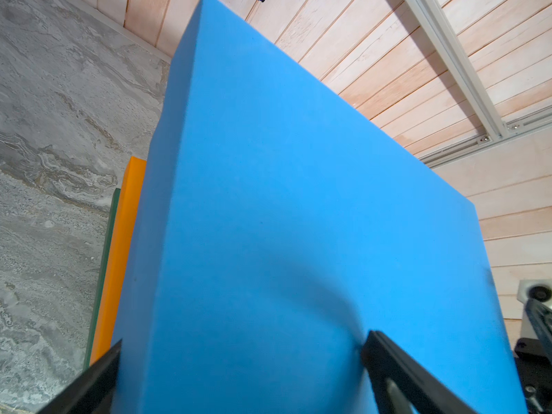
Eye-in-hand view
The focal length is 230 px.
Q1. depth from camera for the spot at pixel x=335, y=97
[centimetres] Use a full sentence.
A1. From where the picture was taken, the spot at pixel x=335, y=97 is about 13.3 centimetres away.

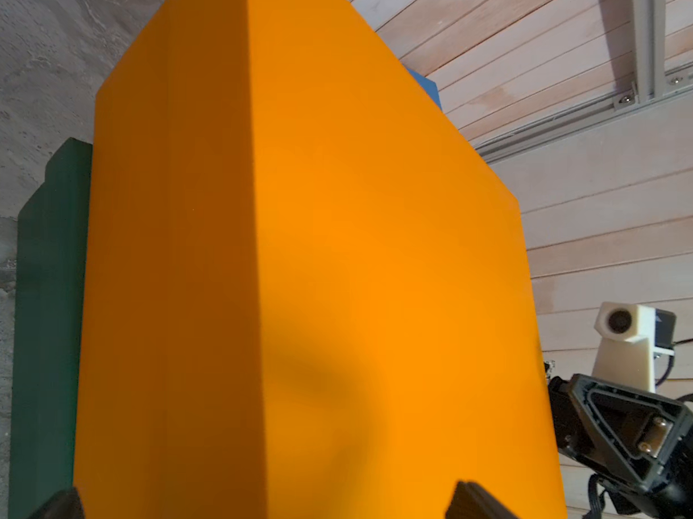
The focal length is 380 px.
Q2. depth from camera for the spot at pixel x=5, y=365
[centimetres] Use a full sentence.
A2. From where the picture was taken, the spot at pixel x=5, y=365 is about 20.9 centimetres away.

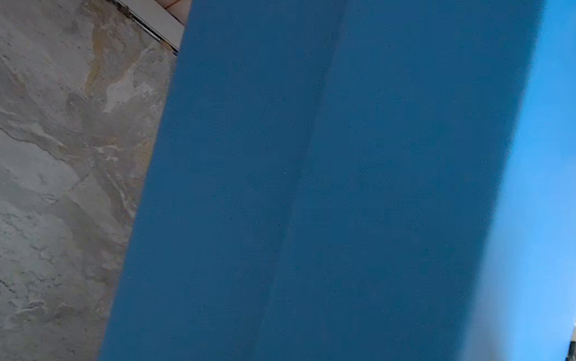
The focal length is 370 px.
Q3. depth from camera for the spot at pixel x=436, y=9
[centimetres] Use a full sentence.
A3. From where the picture was taken, the spot at pixel x=436, y=9 is about 7.0 centimetres away.

